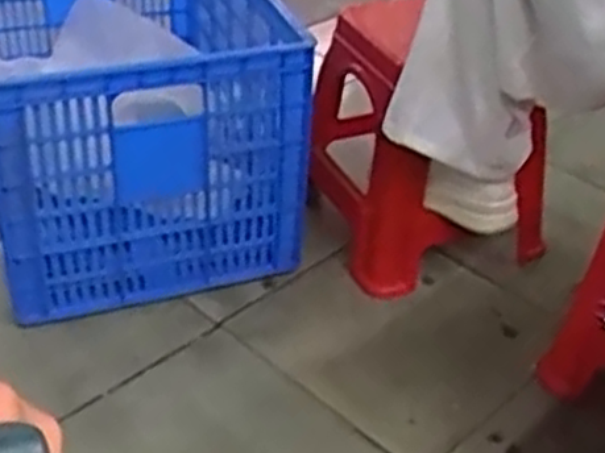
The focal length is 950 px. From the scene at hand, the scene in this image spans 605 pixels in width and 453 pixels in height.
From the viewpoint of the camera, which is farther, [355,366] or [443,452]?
[355,366]

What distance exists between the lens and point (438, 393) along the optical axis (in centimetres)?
141.3

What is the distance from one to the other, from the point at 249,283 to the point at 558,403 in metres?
0.50

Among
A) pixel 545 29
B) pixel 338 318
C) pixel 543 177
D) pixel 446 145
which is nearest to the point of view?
pixel 545 29

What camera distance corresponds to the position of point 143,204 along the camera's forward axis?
144.0cm

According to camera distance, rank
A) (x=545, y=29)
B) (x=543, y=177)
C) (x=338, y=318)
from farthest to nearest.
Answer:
1. (x=543, y=177)
2. (x=338, y=318)
3. (x=545, y=29)

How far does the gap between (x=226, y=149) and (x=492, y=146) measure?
395mm

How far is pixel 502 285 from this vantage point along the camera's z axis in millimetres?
1573

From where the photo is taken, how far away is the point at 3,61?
5.892ft

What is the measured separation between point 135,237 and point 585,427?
716mm

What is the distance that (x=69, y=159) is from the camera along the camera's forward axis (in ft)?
4.32

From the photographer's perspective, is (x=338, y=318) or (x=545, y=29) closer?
(x=545, y=29)

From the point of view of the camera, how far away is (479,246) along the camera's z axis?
5.327ft

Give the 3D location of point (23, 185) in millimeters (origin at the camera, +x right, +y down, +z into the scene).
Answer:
(-379, -57, 1291)

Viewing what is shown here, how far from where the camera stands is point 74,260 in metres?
1.41

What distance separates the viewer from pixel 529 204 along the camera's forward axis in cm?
166.1

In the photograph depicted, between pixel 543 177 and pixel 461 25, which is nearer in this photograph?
pixel 461 25

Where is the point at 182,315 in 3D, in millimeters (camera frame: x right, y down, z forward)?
(-186, 137, 1481)

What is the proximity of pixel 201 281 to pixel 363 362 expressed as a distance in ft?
0.93

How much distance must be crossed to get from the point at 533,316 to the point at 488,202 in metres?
0.22

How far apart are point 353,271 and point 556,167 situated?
47.3 cm

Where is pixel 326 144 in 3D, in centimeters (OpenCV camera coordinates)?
(4.0, -14.1, 161.6)

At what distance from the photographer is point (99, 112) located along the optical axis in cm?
127.7
